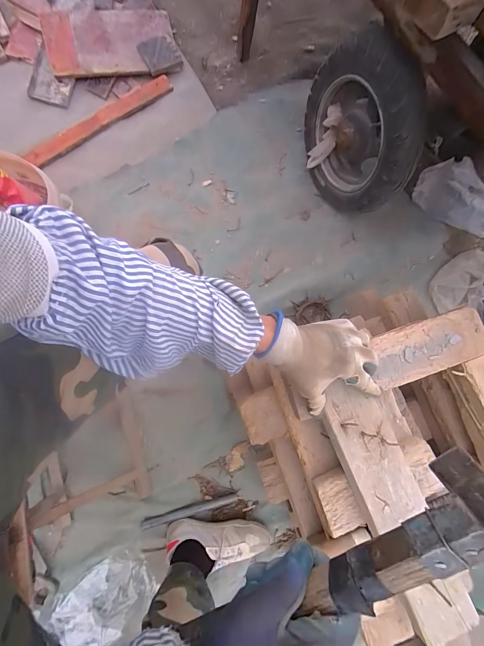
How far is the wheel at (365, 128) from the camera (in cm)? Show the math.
Edges: (367, 24), (367, 212)
True span ≈ 51.0 cm
Span in the image = 212 − 24 = 188 px
Focal length ≈ 280 px
Distance = focal length × true span ÷ span in the image = 280 × 51.0 ÷ 188 = 76.0 cm
